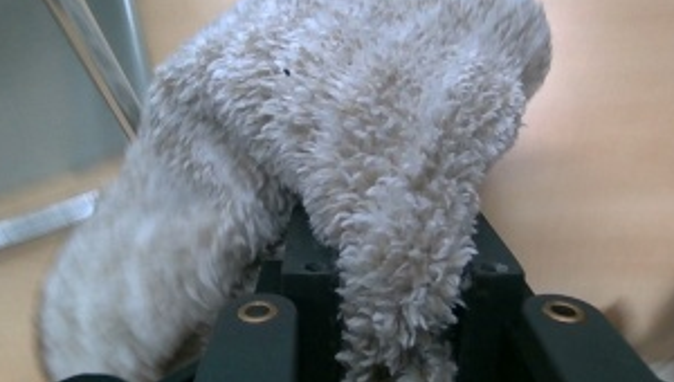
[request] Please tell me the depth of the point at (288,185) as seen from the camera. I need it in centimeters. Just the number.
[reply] 8.9
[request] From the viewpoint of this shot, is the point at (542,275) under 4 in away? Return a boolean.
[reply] false
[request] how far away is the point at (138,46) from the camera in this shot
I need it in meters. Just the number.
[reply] 0.268
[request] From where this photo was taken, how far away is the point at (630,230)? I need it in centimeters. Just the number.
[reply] 16.1
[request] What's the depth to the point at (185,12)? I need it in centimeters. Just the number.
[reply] 28.7
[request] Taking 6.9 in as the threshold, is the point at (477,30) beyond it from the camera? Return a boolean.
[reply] false
